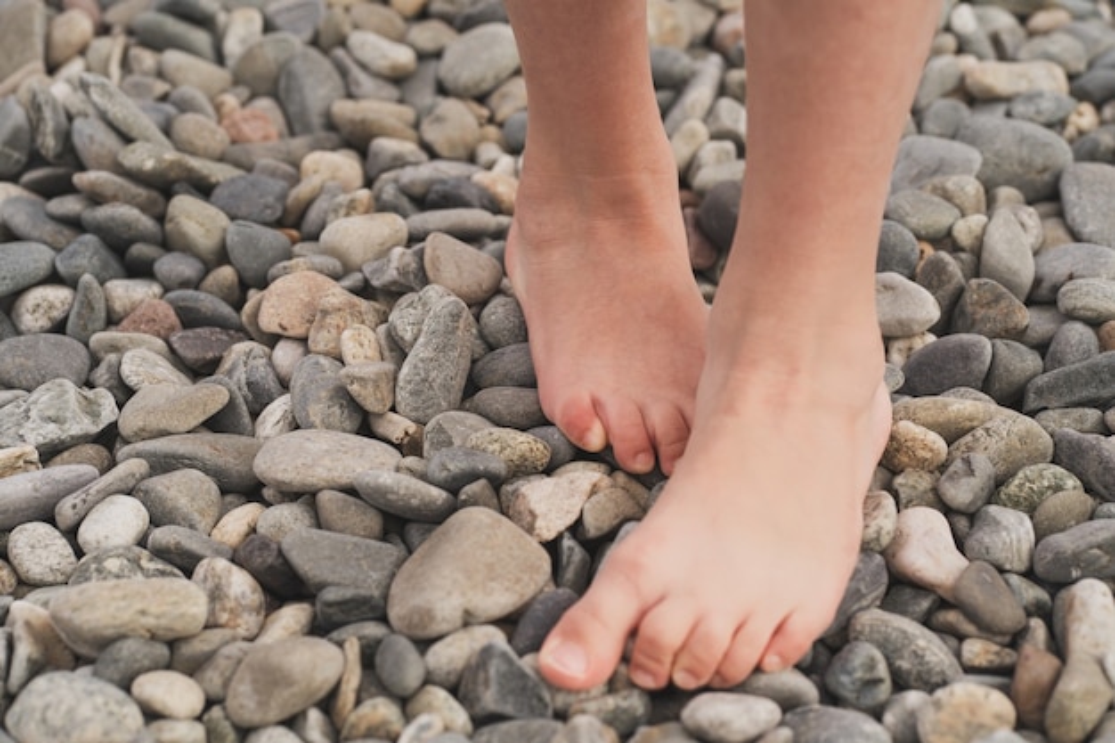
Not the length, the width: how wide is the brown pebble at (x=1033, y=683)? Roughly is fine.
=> 16 mm.
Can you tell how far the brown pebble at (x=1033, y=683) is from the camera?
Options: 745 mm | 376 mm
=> 745 mm
